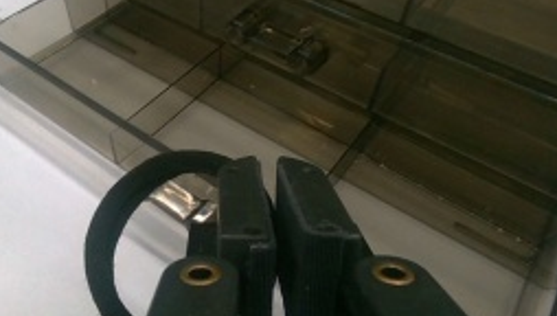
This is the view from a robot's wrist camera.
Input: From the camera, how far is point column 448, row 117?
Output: Looks like 15.1 cm.
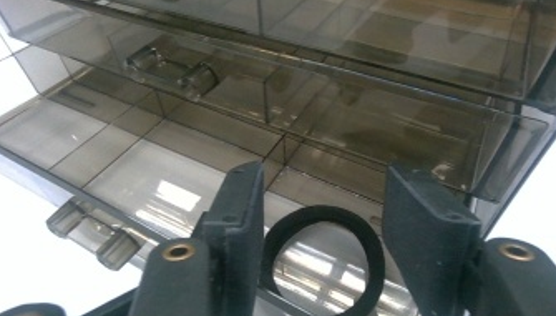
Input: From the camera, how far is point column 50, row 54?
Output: Looks like 19.4 cm.
